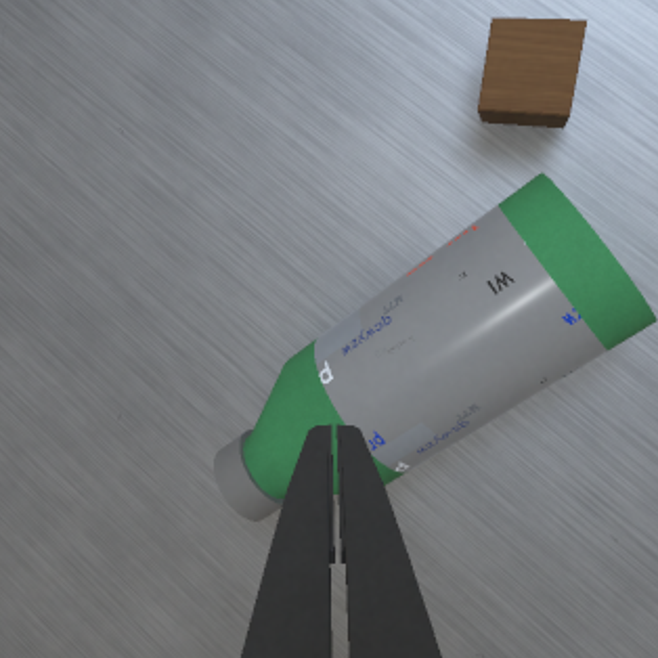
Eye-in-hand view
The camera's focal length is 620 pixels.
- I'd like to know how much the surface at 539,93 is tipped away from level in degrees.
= 0
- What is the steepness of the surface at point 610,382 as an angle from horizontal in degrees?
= 0
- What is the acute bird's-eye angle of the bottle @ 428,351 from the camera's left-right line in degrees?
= 38
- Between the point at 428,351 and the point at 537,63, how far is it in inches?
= 3.5
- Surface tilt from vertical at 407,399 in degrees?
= 82
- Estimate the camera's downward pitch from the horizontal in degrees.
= 71
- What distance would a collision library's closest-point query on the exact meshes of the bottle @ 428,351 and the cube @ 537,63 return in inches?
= 0.6
